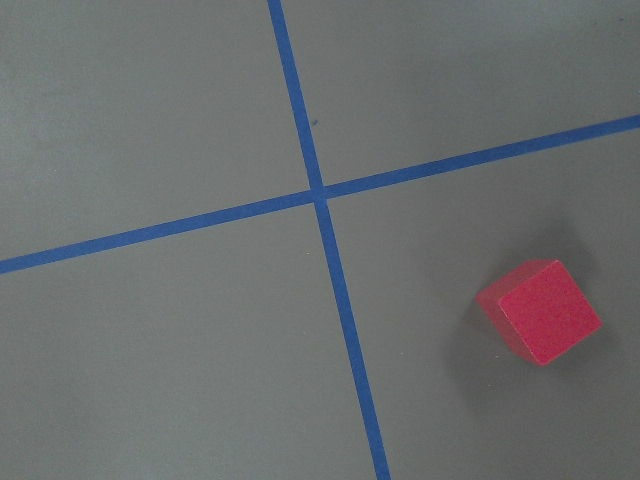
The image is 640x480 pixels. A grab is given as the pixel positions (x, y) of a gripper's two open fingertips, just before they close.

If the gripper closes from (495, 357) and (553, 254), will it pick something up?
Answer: Yes

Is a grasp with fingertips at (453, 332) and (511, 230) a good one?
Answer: No

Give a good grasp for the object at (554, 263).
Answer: [[486, 263], [570, 354]]

